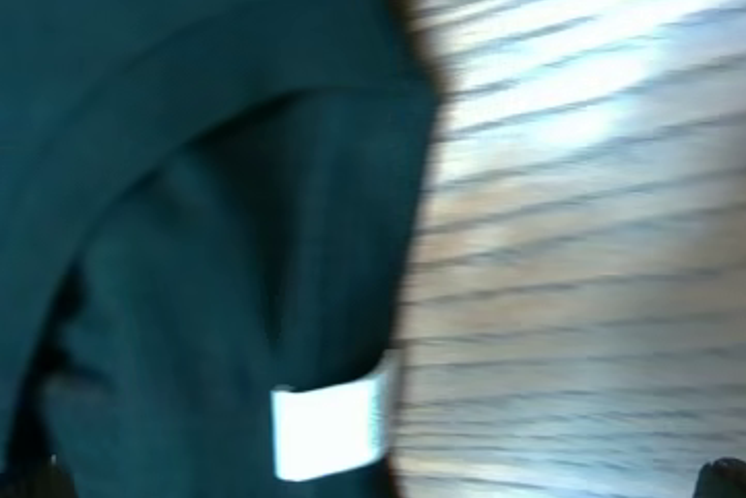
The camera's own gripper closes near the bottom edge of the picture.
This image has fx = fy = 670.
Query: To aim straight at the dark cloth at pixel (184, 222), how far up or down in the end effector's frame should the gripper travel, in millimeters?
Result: 4 mm up
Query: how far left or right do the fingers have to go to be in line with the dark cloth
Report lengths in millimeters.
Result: 53 mm left
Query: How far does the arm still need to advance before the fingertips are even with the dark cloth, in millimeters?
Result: 92 mm
